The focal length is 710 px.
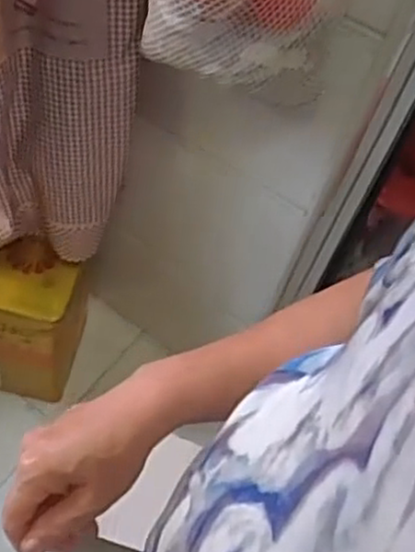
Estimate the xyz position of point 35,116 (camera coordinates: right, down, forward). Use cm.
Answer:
(-24.0, -22.2, 96.1)

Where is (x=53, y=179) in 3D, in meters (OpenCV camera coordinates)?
(-0.234, -0.146, 1.057)

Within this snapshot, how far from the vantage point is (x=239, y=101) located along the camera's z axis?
32.48 inches

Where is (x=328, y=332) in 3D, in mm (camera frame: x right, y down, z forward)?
(77, 36, 484)

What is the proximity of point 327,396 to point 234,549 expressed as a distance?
7.8 cm

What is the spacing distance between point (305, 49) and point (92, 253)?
1.748ft

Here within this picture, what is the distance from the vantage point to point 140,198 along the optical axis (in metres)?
1.145

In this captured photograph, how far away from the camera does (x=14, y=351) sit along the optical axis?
1.240 m

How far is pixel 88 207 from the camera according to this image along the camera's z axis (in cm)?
110.7

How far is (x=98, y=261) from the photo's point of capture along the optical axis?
1210mm

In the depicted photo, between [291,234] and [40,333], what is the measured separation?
0.448 m

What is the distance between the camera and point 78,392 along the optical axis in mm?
1455

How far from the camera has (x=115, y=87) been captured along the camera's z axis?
37.88 inches

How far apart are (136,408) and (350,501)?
0.194 meters

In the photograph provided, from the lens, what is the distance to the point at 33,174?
1039 mm

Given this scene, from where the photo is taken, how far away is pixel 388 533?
0.274m
